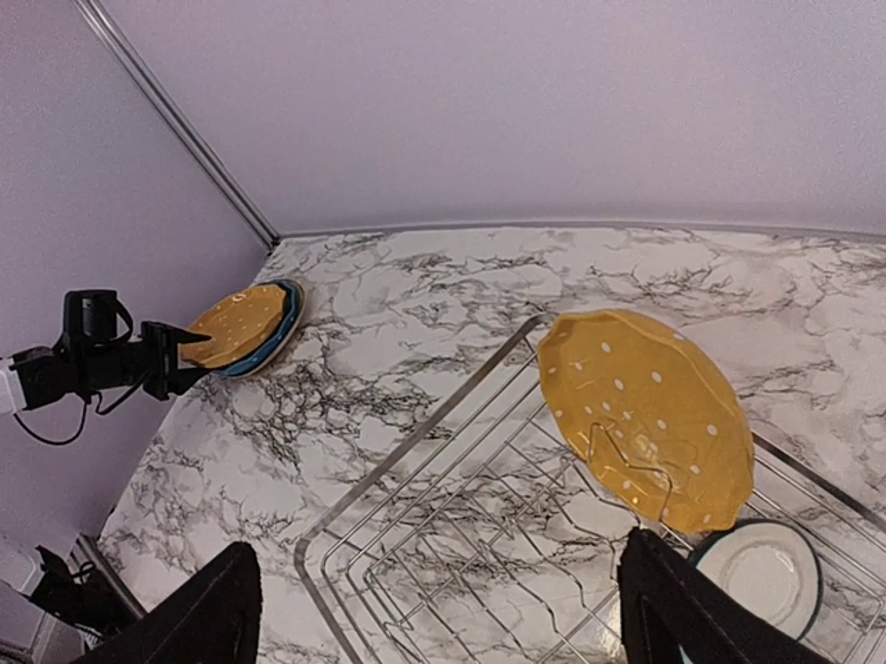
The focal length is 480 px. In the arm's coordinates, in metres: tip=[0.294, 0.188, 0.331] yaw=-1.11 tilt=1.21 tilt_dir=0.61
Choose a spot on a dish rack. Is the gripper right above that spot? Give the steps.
Dish rack: pixel (472, 549)
Spot straight below the gripper: (590, 637)
Error right in the image ≈ -0.098 m
Error up in the image ≈ 0.098 m
Image right, in the arm's axes = (cos(yaw), sin(yaw)) = (cos(-1.11), sin(-1.11)) = (0.445, -0.896)
Image up, in the arm's axes = (-sin(yaw), cos(yaw)) = (0.896, 0.445)
Move = error right × image right + error up × image up = -0.098 × (0.445, -0.896) + 0.098 × (0.896, 0.445) = (0.044, 0.131) m
Goal = tip + move = (0.294, 0.188) + (0.044, 0.131) = (0.338, 0.319) m
Length of the move = √(0.044² + 0.131²) = 0.138 m
Lined up (within 0.02 m)? 0.138 ≥ 0.02, so no
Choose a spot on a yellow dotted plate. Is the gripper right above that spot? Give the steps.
Yellow dotted plate: pixel (644, 407)
Spot straight below the gripper: (590, 637)
Error right in the image ≈ 0.073 m
Error up in the image ≈ 0.139 m
Image right, in the arm's axes = (cos(yaw), sin(yaw)) = (cos(-1.11), sin(-1.11)) = (0.445, -0.896)
Image up, in the arm's axes = (-sin(yaw), cos(yaw)) = (0.896, 0.445)
Move = error right × image right + error up × image up = 0.073 × (0.445, -0.896) + 0.139 × (0.896, 0.445) = (0.157, -0.004) m
Goal = tip + move = (0.294, 0.188) + (0.157, -0.004) = (0.451, 0.184) m
Length of the move = √(0.157² + (-0.004)²) = 0.157 m
Lined up (within 0.02 m)? 0.157 ≥ 0.02, so no
